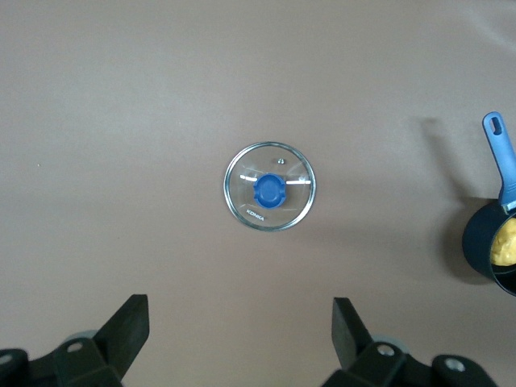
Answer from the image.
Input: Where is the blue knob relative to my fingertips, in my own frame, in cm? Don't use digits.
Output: right: three centimetres, then up: five centimetres, then forward: thirty-eight centimetres
